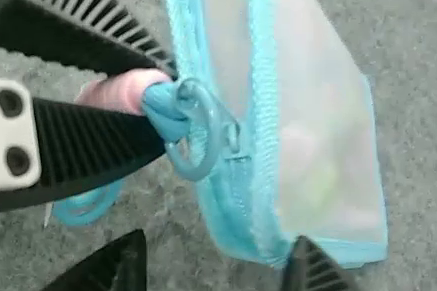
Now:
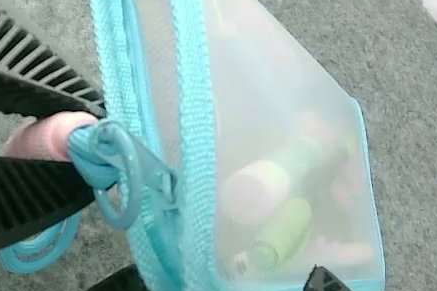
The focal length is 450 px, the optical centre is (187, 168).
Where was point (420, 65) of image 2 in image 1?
[427, 45]
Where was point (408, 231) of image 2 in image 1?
[411, 202]
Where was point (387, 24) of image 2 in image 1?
[397, 4]
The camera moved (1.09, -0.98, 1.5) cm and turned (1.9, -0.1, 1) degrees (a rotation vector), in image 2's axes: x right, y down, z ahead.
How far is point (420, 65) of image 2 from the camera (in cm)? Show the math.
In image 1: (427, 45)
Lens distortion: small
With the camera's turn undone = (427, 45) rotated by (-1.9, 0.1, -1) degrees = (424, 57)
Disparity in y = 57 − 65 = -8 px, too small to triangulate
Depth by eye ≈ 32.4 cm
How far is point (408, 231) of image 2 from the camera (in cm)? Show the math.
In image 1: (411, 202)
Lens distortion: small
With the camera's turn undone = (411, 202) rotated by (-1.9, 0.1, -1) degrees = (413, 213)
Disparity in y = 213 − 231 = -18 px
Pixels from centre = 213 − 168 = 45 px
Depth = (focal length × move down − pixels from centre × move ahead) ÷ disparity = (450 × (-0.98) − 45 × 1.5) ÷ (-18) = (-441 − 67.5) ÷ (-18) = -508.5 ÷ (-18) = 28.2 cm
